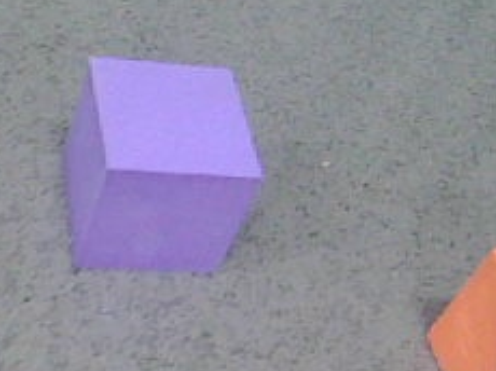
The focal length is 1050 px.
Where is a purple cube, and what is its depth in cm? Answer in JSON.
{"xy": [162, 171], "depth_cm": 38.5}
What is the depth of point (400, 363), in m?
0.425
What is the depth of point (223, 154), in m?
0.398
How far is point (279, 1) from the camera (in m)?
0.583
